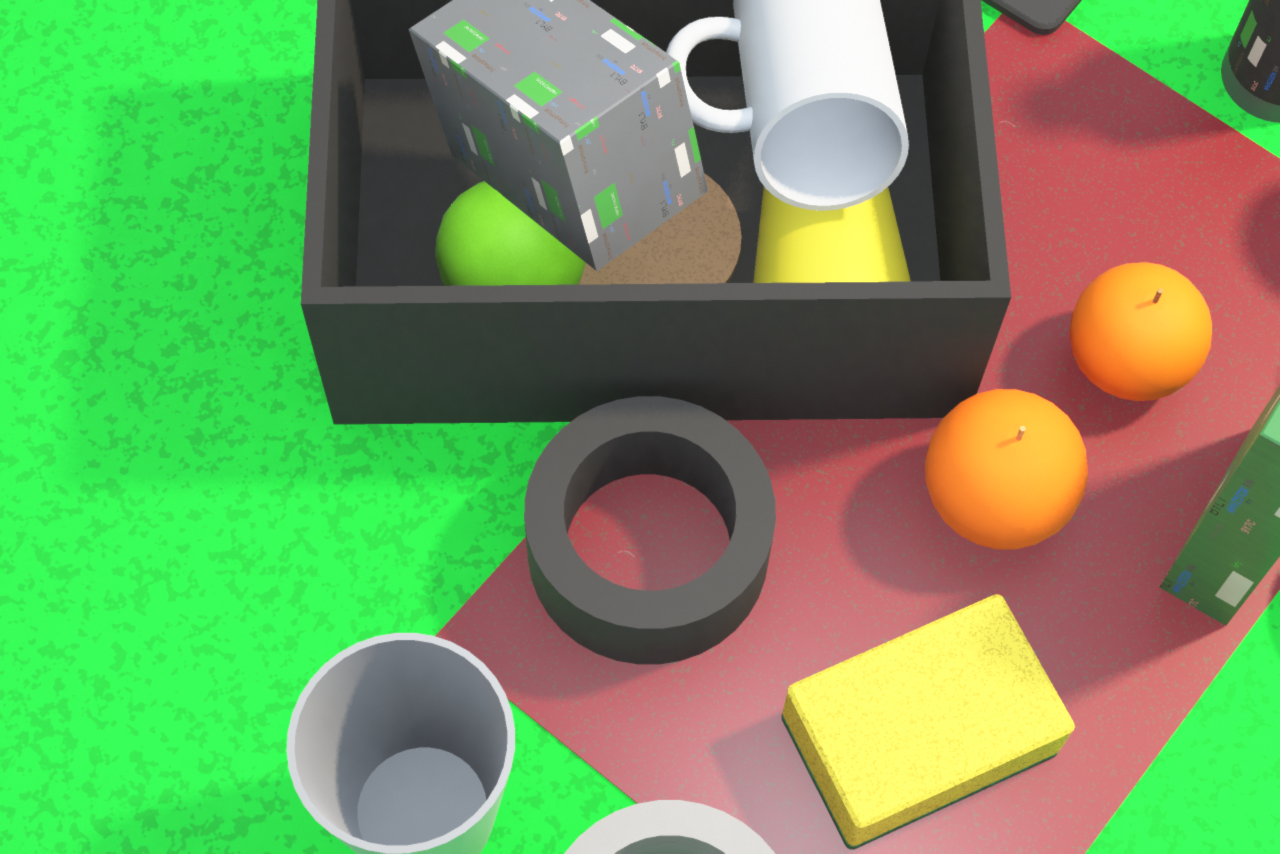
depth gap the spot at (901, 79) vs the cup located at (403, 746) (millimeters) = 155
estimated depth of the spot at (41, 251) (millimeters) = 1052
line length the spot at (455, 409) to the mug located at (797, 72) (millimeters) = 223
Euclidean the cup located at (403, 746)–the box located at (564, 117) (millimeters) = 282
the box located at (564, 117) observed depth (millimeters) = 893
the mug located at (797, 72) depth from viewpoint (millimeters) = 931
